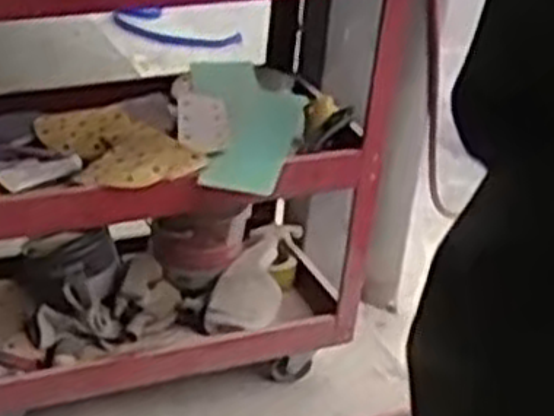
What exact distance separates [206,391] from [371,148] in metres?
0.455

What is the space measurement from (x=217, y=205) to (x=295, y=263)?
239 mm

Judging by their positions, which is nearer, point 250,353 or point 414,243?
point 250,353

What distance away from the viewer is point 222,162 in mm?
1442

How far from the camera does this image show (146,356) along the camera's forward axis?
150.8 centimetres

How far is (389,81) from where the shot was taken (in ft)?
5.054

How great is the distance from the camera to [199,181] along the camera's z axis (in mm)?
1409

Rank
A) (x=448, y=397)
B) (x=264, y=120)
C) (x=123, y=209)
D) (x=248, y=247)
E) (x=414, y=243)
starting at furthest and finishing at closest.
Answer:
(x=414, y=243) → (x=248, y=247) → (x=264, y=120) → (x=123, y=209) → (x=448, y=397)

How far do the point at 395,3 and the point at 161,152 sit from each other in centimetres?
37.1

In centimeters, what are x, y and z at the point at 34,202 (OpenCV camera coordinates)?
(-30.9, -0.8, 131.8)

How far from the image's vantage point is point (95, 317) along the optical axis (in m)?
1.551

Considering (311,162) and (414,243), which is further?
(414,243)

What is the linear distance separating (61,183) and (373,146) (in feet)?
1.475

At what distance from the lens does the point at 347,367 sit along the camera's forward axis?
5.821 ft

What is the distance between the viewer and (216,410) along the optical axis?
1.629m

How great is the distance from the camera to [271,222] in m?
1.793

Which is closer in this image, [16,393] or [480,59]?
[480,59]

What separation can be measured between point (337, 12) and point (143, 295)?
0.538 metres

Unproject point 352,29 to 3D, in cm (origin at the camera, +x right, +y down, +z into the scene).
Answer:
(11.5, -27.6, 167.5)

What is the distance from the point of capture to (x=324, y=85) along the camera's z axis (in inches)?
65.10

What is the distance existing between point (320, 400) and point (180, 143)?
20.84 inches

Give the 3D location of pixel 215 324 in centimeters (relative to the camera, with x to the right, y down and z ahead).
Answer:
(-9.5, 18.0, 160.8)

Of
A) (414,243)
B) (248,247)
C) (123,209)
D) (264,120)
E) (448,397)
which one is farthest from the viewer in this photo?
(414,243)
